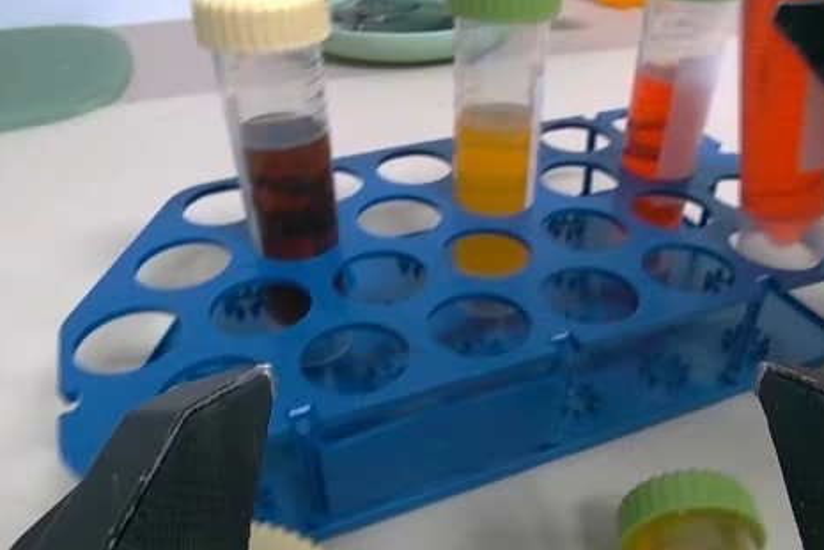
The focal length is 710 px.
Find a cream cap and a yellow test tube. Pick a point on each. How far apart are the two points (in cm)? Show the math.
Cream cap: pixel (252, 13), depth ≈ 17.1 cm
Yellow test tube: pixel (690, 527), depth ≈ 16.2 cm
Difference in the image plane ≈ 16.2 cm
Depth difference = 17.1 - 16.2 = 0.9 cm
Distance = sqrt(difference in the image plane^2 + depth difference^2) = sqrt(16.2^2 + 0.9^2) = 16.2 cm
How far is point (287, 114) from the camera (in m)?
0.191
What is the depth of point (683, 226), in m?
0.249
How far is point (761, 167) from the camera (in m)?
0.208
